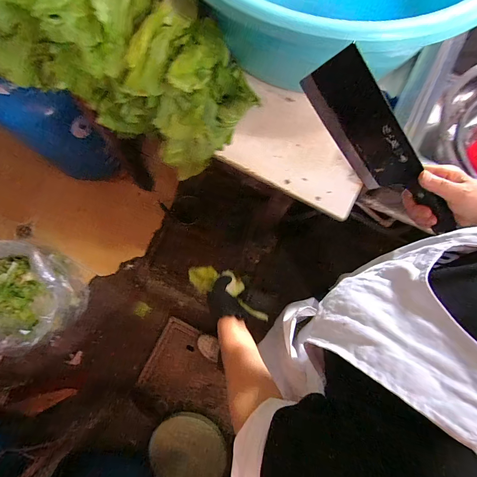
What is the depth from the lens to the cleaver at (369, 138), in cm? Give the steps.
Opposite edges: (337, 53), (440, 234)
Actual size across the view: about 26.9 cm
Apparent size = sqrt((440 - 337)^2 + (234 - 53)^2) = 208 px
Focal length: about 280 px
Distance from the camera = focal length * actual size / apparent size = 280 * 26.9 / 208 = 36.2 cm
